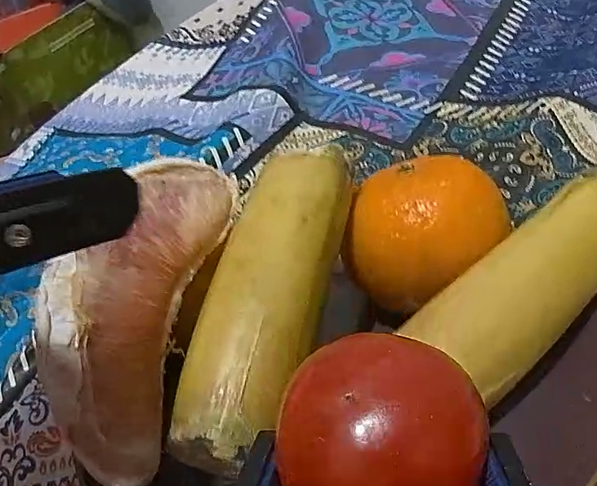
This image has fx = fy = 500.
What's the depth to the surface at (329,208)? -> 16.1 cm
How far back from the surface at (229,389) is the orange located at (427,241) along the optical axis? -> 3.6 cm
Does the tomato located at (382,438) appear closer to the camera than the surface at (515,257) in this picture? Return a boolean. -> true
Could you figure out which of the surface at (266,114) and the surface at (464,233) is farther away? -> the surface at (266,114)
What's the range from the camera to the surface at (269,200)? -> 16.1 cm
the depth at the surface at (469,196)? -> 16.4 cm
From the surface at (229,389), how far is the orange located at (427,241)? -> 8.0 cm
